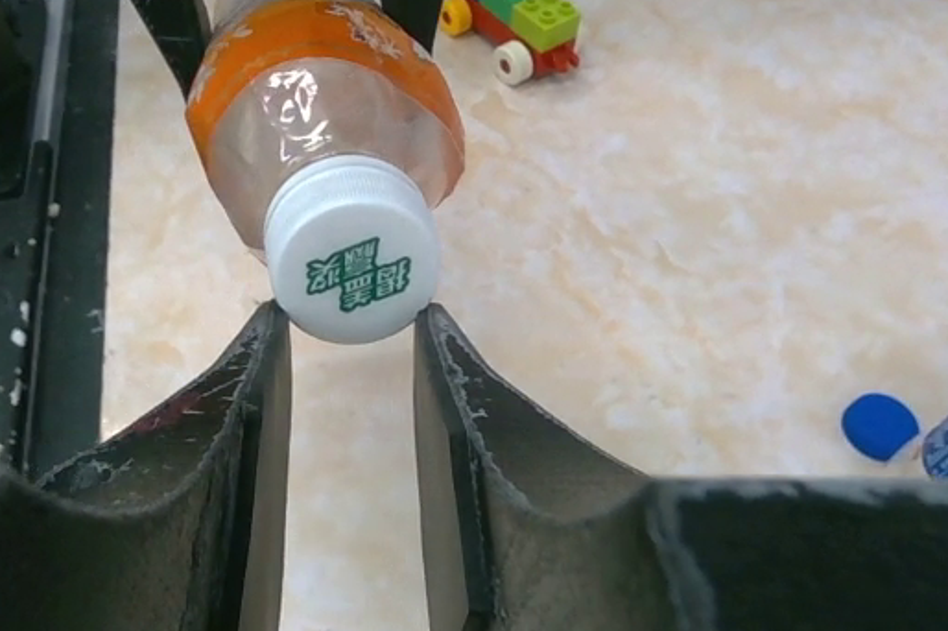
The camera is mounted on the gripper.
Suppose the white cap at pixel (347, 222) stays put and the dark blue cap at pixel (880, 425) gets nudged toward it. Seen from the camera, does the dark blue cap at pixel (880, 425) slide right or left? Left.
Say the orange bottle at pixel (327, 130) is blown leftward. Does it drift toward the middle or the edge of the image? The edge.
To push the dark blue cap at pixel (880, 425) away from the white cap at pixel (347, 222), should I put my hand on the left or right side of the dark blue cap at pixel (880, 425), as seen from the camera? Left.
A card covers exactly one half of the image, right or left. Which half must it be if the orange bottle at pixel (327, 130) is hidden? Left.
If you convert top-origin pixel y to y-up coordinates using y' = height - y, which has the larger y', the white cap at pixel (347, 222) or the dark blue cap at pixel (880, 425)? The white cap.
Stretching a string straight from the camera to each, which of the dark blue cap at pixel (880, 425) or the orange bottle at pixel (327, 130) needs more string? The dark blue cap.
